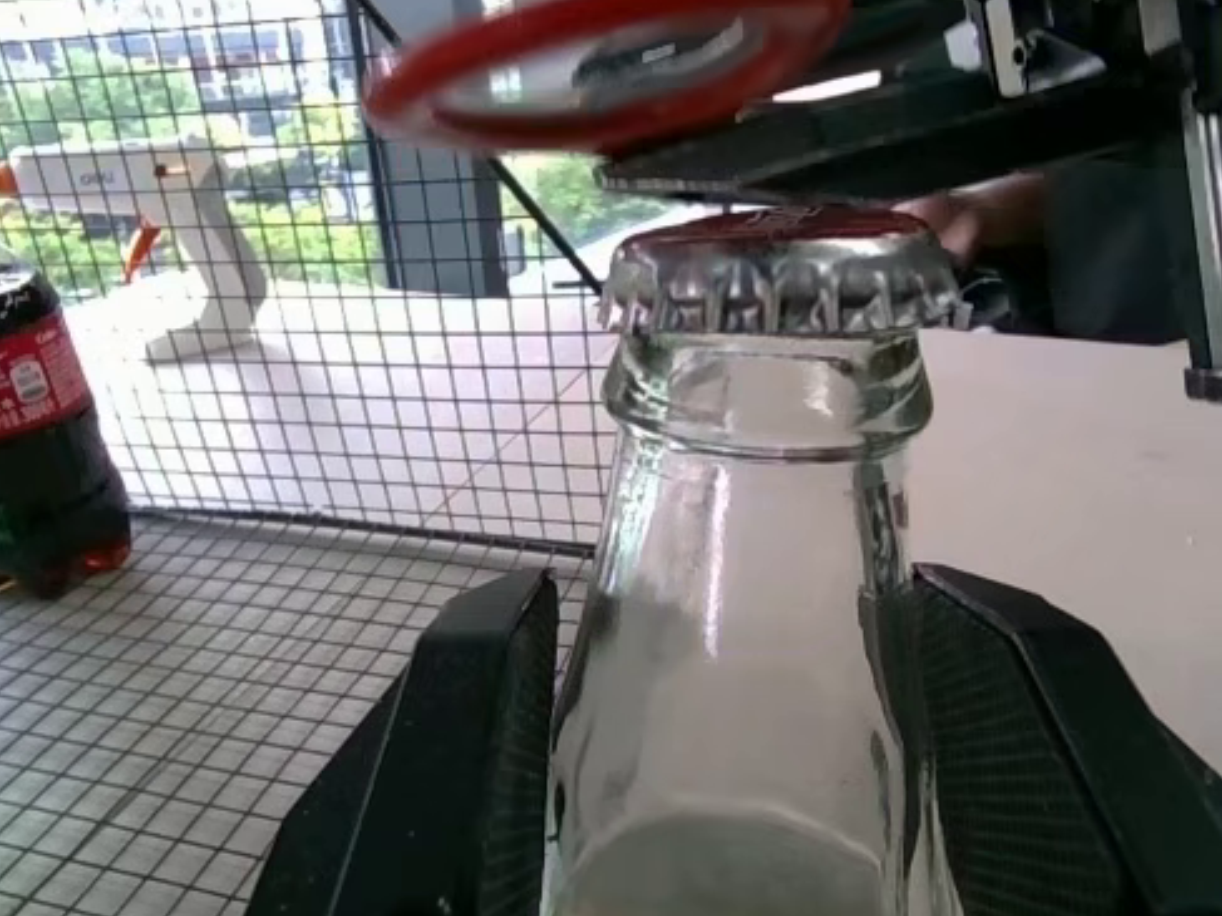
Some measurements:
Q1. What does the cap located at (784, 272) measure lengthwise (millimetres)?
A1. Probably 31 millimetres.

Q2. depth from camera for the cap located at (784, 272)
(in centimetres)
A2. Close to 8.6 centimetres.

